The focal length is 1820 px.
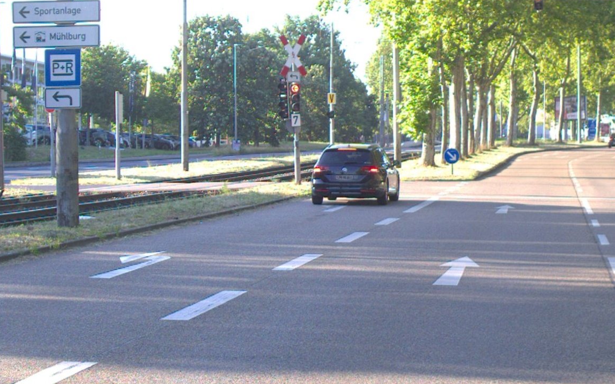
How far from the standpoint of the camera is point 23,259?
2196 centimetres

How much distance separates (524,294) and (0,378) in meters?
7.89

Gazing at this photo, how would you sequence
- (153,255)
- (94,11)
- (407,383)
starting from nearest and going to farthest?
(407,383) < (153,255) < (94,11)

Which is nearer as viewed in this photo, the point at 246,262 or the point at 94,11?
the point at 246,262

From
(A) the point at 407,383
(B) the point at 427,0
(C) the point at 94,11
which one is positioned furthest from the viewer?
(B) the point at 427,0

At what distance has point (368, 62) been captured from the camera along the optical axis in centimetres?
5395

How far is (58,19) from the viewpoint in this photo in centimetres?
2826

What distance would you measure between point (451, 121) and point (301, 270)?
5866 cm

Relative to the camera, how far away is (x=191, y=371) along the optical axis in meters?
11.9

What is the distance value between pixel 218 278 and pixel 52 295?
8.81 feet

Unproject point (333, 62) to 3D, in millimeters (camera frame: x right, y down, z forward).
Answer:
(763, -3803, 53818)

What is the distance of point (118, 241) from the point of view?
2606 centimetres

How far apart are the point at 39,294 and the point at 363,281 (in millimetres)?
3738

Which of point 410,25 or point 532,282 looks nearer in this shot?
point 532,282

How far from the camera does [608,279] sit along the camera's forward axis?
2044 cm

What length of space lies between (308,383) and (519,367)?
1743mm

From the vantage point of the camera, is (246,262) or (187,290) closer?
(187,290)

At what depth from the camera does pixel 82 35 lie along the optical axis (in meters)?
28.2

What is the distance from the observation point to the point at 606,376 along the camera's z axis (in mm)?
11958

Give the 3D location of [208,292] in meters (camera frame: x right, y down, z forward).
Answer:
(-0.98, 0.99, 17.88)

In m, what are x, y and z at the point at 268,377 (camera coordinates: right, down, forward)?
(-0.25, 1.18, 11.64)

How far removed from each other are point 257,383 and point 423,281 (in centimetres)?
857

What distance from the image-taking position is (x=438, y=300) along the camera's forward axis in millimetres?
17539
